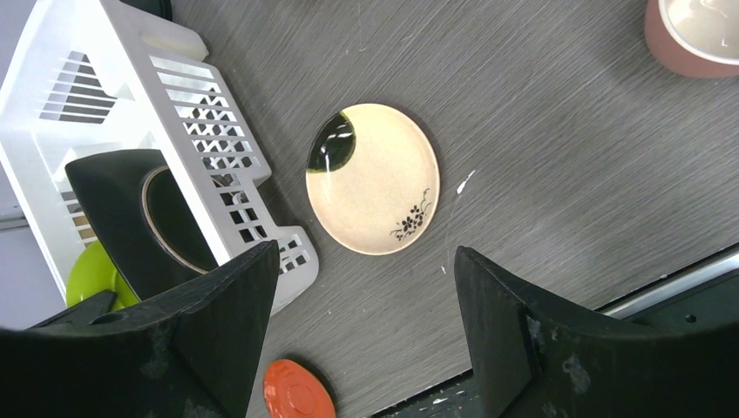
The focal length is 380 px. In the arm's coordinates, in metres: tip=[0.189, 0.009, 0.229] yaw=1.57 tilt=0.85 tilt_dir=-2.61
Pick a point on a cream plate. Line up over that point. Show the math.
Cream plate: at (373, 167)
Spot straight below the gripper: (491, 192)
Error right in the picture ≈ -0.119 m
Error up in the picture ≈ 0.018 m
Picture right, in the arm's axes = (cos(yaw), sin(yaw)) = (cos(1.57), sin(1.57)) = (0.001, 1.000)
Picture up, in the arm's axes = (-sin(yaw), cos(yaw)) = (-1.000, 0.001)
Move = error right × picture right + error up × picture up = -0.119 × (0.001, 1.000) + 0.018 × (-1.000, 0.001) = (-0.018, -0.119) m
Goal = tip + move = (0.189, 0.009) + (-0.018, -0.119) = (0.171, -0.110) m
Length of the move = √((-0.018)² + (-0.119)²) = 0.120 m
Lined up already (within 0.02 m)? 0.120 ≥ 0.02, so no
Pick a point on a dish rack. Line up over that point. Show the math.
Dish rack: at (111, 86)
Spot straight below the gripper: (491, 192)
Error right in the picture ≈ -0.398 m
Error up in the picture ≈ 0.104 m
Picture right, in the arm's axes = (cos(yaw), sin(yaw)) = (cos(1.57), sin(1.57)) = (0.001, 1.000)
Picture up, in the arm's axes = (-sin(yaw), cos(yaw)) = (-1.000, 0.001)
Move = error right × picture right + error up × picture up = -0.398 × (0.001, 1.000) + 0.104 × (-1.000, 0.001) = (-0.104, -0.398) m
Goal = tip + move = (0.189, 0.009) + (-0.104, -0.398) = (0.085, -0.389) m
Length of the move = √((-0.104)² + (-0.398)²) = 0.411 m
Lined up already (within 0.02 m)? 0.411 ≥ 0.02, so no
